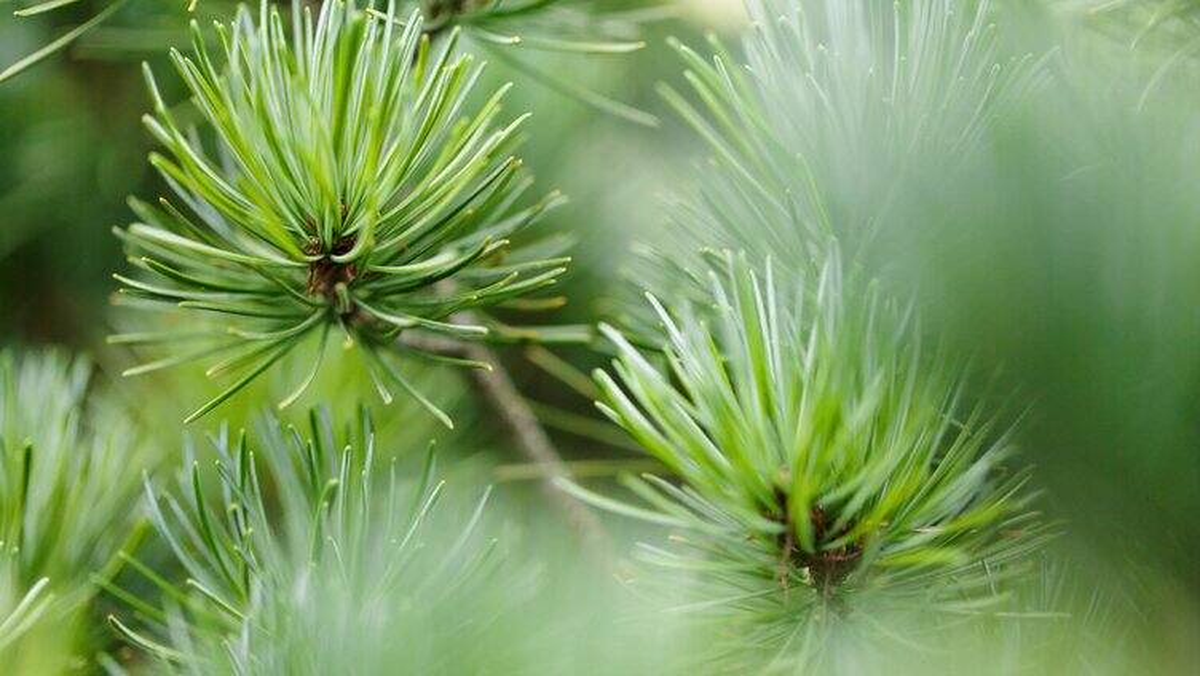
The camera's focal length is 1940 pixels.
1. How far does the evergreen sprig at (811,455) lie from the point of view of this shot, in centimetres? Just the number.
33.5
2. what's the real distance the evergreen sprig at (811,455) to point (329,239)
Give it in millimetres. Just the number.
108
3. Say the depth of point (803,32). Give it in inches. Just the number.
15.1
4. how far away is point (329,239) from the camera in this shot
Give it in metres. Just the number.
0.381
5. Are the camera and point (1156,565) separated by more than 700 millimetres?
No.
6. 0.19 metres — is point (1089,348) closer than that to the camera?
No.
